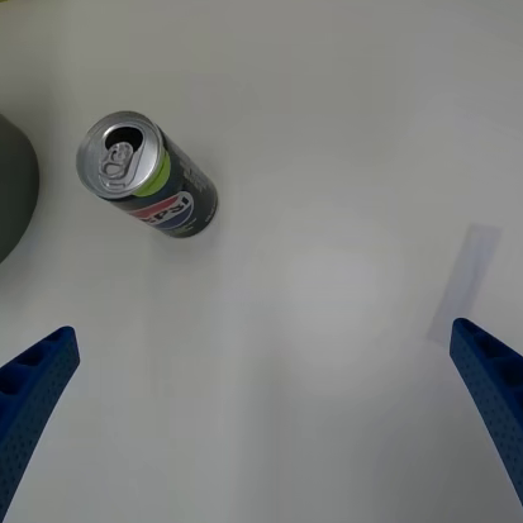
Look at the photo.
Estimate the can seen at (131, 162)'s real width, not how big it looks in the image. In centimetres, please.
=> 4.8cm
